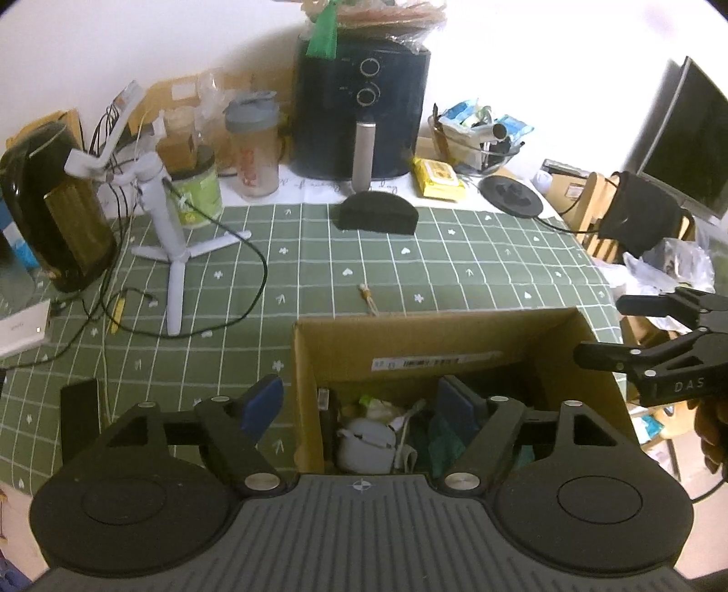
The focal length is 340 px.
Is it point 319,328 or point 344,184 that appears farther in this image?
point 344,184

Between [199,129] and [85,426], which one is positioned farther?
[199,129]

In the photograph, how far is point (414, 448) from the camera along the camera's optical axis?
0.31 m

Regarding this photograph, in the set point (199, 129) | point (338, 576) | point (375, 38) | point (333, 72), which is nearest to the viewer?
point (338, 576)

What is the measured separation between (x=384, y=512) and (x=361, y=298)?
16.47 inches

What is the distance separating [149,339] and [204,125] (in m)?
0.44

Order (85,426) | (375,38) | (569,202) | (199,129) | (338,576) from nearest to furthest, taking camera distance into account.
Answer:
(338,576) → (85,426) → (375,38) → (199,129) → (569,202)

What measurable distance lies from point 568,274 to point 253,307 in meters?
0.55

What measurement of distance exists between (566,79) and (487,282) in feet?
2.65

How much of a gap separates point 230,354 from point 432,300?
0.28 metres

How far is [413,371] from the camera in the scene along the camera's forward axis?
0.30 metres

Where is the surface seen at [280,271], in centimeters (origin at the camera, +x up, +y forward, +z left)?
(4.8, 48.3, 11.7)

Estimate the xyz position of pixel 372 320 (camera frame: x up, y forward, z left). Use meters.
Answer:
(-0.012, 0.246, -0.009)

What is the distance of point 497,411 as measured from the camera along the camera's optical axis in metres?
0.09

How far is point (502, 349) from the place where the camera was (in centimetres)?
30.0

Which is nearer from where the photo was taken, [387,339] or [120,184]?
[387,339]

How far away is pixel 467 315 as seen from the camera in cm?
25.7

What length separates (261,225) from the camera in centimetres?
54.1

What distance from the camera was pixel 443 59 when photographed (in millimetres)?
720

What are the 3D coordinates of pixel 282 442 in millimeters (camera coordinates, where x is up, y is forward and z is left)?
(-148, 335, 84)

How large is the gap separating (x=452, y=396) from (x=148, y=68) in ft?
3.55

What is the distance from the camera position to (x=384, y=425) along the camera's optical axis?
315mm

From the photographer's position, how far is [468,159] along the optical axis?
0.66 m
